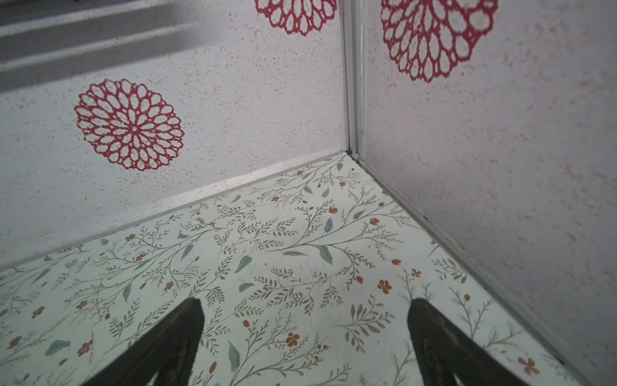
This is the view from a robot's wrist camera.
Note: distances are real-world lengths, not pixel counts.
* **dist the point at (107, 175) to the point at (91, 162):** 33 millimetres.
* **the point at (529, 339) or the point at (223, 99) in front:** The point at (529, 339).
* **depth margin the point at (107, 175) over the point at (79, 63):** 98 millimetres.
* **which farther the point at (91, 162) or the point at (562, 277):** The point at (91, 162).
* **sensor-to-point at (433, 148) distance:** 340 millimetres.
